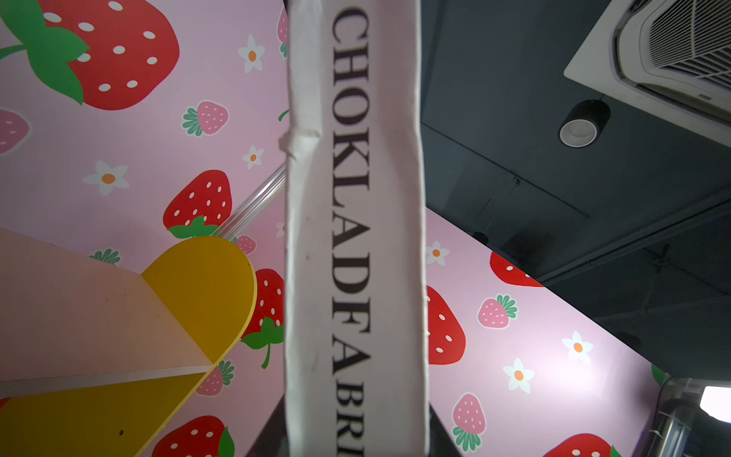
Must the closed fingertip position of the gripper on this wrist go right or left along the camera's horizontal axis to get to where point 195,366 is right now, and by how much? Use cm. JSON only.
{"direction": "left", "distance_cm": 20.9}

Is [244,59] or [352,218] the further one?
[244,59]

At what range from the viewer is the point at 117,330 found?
276mm

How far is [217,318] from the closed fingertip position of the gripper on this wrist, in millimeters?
372

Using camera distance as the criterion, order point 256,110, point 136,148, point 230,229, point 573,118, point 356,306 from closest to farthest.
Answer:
point 356,306
point 136,148
point 256,110
point 230,229
point 573,118

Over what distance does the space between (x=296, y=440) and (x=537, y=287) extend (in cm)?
70.7

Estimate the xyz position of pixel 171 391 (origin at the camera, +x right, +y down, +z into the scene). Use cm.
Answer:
(-26.0, 20.0, 36.1)

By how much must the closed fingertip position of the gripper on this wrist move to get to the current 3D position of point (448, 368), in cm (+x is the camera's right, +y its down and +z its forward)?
(20.6, 21.3, 46.7)

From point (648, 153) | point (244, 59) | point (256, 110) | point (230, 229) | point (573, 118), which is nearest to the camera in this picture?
point (244, 59)

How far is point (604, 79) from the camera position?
45.23 inches

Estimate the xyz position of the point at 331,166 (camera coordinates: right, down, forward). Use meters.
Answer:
(-0.007, -0.019, 0.070)

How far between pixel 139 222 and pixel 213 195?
0.16 metres

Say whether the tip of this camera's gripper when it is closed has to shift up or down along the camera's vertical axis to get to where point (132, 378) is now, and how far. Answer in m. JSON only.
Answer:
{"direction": "down", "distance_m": 0.075}

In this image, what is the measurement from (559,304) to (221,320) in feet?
2.33

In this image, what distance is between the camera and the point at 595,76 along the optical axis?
1.16 m

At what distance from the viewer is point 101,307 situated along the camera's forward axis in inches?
11.22

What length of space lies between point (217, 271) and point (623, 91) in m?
1.73

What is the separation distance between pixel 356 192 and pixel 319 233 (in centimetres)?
1.4

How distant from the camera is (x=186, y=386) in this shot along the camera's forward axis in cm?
36.2

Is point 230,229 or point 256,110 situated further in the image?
point 230,229

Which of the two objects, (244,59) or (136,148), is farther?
(244,59)

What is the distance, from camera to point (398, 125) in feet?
0.22

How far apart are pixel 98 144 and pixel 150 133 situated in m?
0.08

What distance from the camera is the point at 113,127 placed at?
42.3 cm

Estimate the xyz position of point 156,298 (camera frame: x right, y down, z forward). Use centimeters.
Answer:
(-31.3, 8.6, 40.3)

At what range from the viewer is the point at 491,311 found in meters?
0.59

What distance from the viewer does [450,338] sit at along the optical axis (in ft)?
1.91
